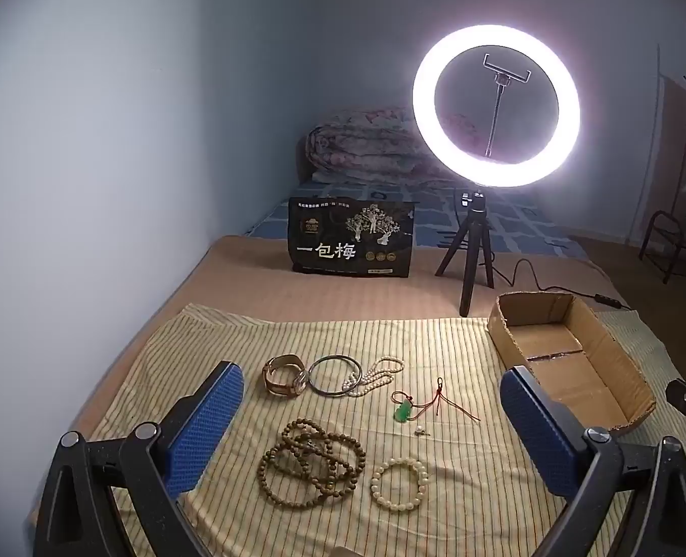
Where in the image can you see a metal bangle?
[333, 375]

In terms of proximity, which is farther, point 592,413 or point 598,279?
point 598,279

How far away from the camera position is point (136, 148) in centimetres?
40.5

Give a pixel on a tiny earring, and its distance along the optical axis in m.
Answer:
[421, 432], 0.311 m

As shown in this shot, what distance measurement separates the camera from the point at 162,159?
0.477m

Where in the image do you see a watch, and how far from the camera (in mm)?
(282,375), 393 mm

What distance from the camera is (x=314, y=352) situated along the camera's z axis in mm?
429

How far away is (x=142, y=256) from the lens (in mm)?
469

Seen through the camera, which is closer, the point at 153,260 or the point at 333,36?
the point at 153,260

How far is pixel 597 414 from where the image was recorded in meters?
0.278

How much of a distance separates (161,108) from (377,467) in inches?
25.44

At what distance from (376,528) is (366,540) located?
0.015 metres

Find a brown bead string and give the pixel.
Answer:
[311, 459]

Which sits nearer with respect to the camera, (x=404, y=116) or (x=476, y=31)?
(x=476, y=31)

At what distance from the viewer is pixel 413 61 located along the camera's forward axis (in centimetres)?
129.5

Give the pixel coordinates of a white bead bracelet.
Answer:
[399,483]

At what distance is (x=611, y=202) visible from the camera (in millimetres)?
1453

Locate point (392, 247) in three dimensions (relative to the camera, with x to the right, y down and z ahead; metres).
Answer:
(0.091, -0.058, 0.573)

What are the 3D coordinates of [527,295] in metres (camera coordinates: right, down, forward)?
(0.287, 0.026, 0.426)

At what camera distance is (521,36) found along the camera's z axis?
0.915 feet

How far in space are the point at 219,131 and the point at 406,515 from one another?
0.798 m

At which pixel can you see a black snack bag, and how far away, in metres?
(350, 236), 0.578 metres

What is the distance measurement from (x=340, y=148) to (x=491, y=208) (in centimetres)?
63.2
